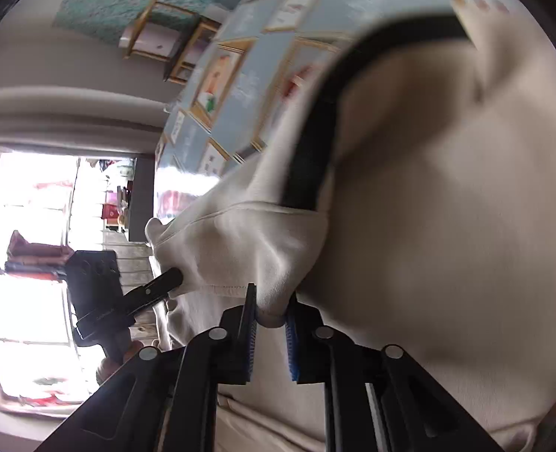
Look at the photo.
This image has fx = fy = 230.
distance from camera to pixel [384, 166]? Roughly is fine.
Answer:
9 cm
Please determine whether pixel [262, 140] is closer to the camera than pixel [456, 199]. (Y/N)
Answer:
N
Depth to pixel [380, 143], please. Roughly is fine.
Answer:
9 cm
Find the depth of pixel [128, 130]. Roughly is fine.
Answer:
127 cm
